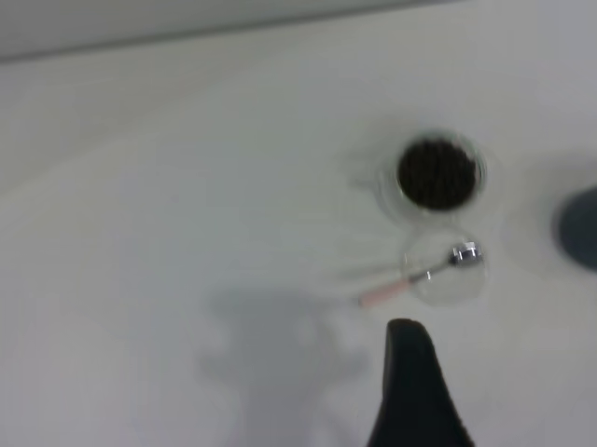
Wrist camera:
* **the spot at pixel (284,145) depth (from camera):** 0.631m
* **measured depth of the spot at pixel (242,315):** 0.599m
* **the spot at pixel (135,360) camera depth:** 0.593m
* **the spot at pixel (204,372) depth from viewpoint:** 0.590m
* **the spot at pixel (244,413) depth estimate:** 0.583m
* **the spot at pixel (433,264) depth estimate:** 0.605m
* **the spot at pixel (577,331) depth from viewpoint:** 0.592m
